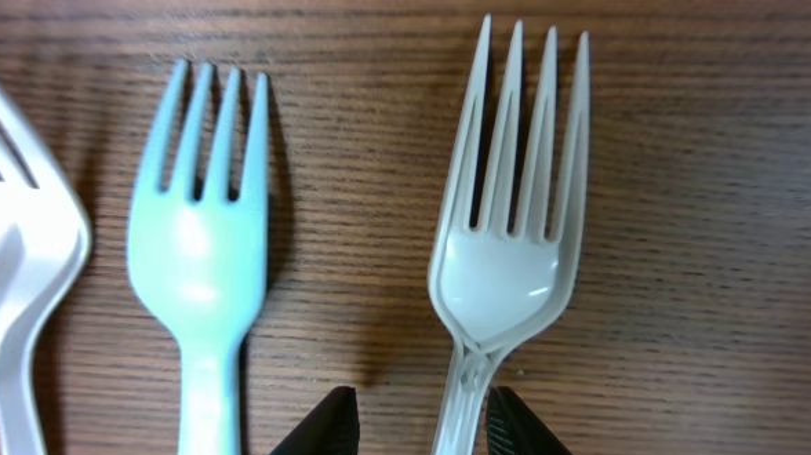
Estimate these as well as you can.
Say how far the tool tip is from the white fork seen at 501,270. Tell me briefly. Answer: Estimated at 35 mm.
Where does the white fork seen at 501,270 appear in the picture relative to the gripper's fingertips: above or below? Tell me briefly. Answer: In the picture, the white fork seen at 501,270 is above the gripper's fingertips.
